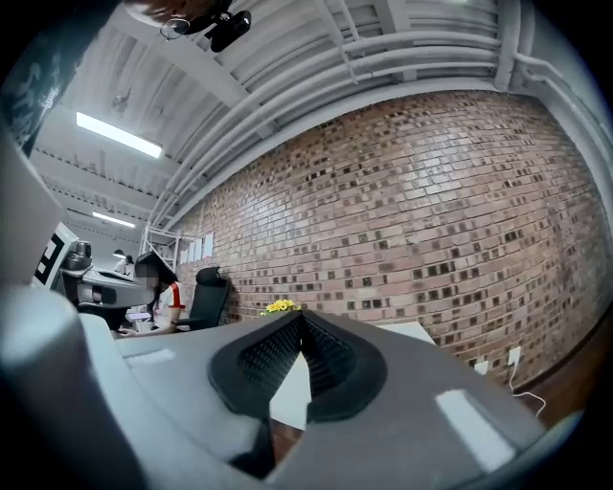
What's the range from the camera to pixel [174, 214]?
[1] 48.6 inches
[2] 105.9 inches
2

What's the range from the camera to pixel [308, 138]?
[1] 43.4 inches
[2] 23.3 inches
1

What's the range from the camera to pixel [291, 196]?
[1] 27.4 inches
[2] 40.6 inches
2

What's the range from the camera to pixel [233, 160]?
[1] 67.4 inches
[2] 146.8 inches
1

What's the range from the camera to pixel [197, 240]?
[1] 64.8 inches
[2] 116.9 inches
1

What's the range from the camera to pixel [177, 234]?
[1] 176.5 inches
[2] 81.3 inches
2

